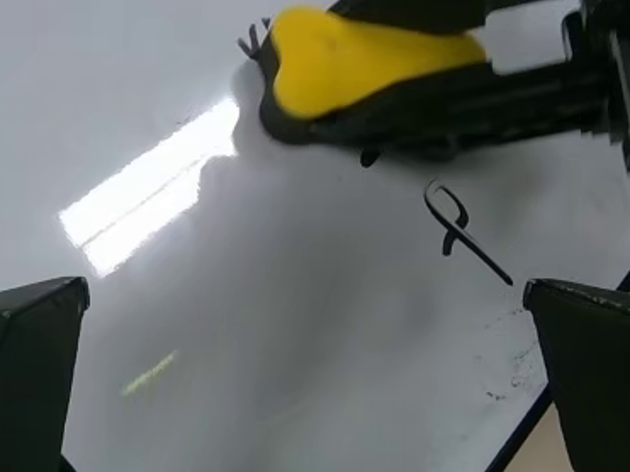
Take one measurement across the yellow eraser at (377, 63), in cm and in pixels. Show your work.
Real span ≈ 5.3 cm
Edges: (277, 63), (483, 63)
Span in pixels = 483 - 277 = 206 px
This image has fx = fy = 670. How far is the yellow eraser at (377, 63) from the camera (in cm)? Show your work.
Distance from the camera = focal length * real span / span in pixels = 670 * 5.3 / 206 = 17.2 cm
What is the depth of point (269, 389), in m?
0.167
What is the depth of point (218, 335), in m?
0.164
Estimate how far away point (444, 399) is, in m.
0.184
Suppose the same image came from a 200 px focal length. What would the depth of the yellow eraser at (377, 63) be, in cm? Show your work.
Distance from the camera = focal length * real span / span in pixels = 200 * 5.3 / 206 = 5.1 cm
